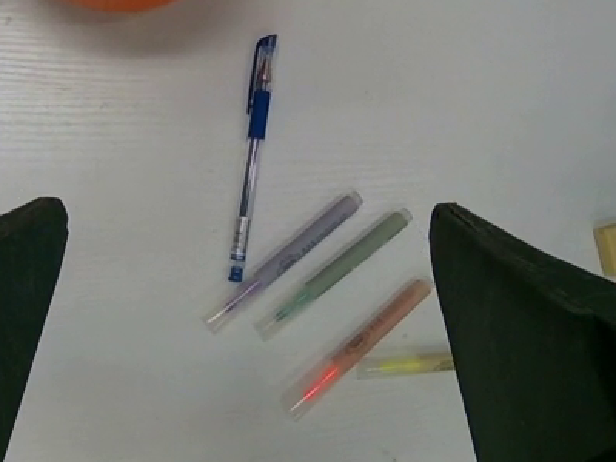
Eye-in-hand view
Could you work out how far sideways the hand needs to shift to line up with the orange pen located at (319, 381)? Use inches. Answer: Should be 1.4 in to the right.
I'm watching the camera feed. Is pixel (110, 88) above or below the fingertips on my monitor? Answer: In the picture, pixel (110, 88) is above the fingertips.
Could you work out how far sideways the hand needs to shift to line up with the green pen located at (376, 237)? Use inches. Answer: Should be 2.9 in to the right.
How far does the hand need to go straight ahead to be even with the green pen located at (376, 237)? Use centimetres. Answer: Roughly 10.8 cm.
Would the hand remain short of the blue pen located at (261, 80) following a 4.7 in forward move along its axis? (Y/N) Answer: Y.
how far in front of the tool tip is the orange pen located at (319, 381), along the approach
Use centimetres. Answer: About 3.4 cm.
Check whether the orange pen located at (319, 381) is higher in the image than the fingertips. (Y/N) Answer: N.
